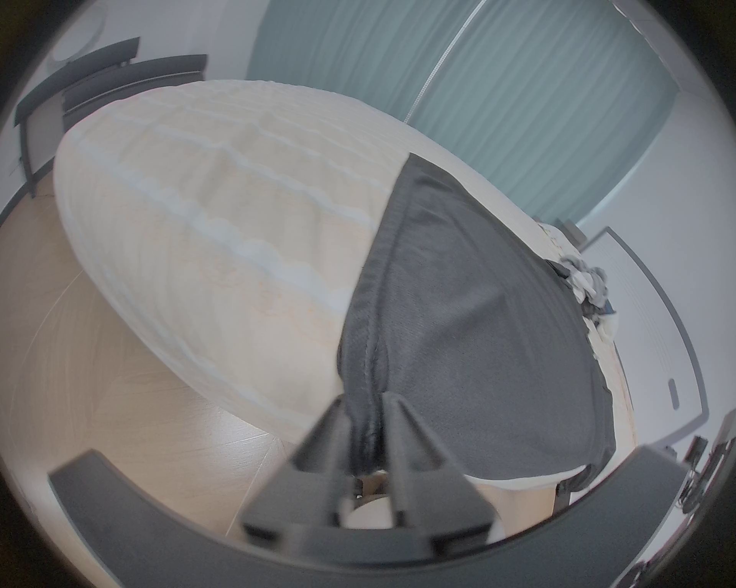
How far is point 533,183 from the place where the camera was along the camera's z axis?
118.2cm

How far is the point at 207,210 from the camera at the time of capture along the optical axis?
95 millimetres

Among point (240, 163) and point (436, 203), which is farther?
point (436, 203)

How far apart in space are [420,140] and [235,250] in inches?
33.28

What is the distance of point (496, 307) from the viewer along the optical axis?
16.3 cm

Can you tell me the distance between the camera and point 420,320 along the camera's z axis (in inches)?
4.79

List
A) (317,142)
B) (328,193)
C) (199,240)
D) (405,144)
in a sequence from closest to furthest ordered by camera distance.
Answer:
(199,240) → (328,193) → (317,142) → (405,144)

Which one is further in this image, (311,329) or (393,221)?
(393,221)

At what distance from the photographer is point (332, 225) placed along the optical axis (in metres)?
0.13

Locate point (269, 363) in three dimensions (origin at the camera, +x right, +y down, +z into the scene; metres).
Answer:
(-0.045, 0.032, 0.084)

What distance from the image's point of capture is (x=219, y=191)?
10.6 centimetres

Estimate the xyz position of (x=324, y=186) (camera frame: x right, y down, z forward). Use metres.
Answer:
(-0.037, -0.094, 0.158)

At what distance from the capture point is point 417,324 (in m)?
0.12

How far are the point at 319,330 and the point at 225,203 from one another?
0.333 feet

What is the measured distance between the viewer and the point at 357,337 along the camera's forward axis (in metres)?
0.10

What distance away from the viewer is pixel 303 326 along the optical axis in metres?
0.09

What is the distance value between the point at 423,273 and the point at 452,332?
0.05 m

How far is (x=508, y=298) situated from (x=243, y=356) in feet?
0.76

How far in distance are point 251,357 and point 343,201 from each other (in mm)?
133

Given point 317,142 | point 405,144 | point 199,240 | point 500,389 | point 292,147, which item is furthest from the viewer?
point 405,144

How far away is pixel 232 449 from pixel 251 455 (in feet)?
0.14

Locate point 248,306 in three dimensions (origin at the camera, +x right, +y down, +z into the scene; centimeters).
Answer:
(-5.6, 0.6, 8.6)

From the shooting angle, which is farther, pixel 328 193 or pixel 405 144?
pixel 405 144
